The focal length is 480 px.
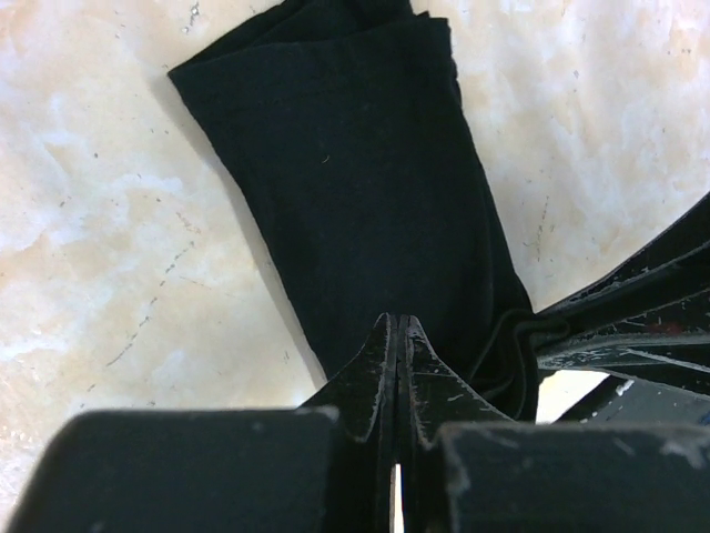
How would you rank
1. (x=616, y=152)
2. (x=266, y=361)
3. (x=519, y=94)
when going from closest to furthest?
1. (x=266, y=361)
2. (x=519, y=94)
3. (x=616, y=152)

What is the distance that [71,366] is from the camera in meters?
0.16

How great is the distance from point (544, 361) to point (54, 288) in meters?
0.18

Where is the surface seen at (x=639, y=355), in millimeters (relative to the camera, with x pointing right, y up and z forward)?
(108, -34, 172)

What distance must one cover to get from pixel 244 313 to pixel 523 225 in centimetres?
13.4

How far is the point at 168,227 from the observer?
170 millimetres

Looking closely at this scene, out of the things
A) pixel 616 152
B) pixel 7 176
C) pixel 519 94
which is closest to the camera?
pixel 7 176

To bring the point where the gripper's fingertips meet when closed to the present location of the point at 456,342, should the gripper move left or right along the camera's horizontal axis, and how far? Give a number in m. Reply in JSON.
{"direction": "right", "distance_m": 0.028}

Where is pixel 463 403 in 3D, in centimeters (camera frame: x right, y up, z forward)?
(1.9, -2.3, 8.0)

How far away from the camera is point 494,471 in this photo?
0.100 ft

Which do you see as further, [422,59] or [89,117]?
[422,59]

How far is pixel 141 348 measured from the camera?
0.557ft

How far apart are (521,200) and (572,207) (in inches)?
1.32

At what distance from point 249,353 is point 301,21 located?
123 millimetres

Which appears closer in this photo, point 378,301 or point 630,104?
point 378,301

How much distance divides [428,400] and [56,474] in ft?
0.20

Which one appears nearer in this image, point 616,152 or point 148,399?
point 148,399

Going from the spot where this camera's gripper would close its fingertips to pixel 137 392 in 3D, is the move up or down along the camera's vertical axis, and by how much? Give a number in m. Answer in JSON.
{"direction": "down", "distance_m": 0.024}

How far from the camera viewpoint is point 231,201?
0.578 feet

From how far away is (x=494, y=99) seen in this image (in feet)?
0.70

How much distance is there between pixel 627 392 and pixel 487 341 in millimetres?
130

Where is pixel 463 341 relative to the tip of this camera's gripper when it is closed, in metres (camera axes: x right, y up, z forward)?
(0.031, -0.012, 0.046)

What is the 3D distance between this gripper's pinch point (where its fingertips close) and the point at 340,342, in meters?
0.04

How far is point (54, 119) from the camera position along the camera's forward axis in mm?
156

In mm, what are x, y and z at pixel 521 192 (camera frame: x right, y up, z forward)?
(80, 35, 222)

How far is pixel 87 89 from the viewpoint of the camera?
0.16 m

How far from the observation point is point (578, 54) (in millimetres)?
229
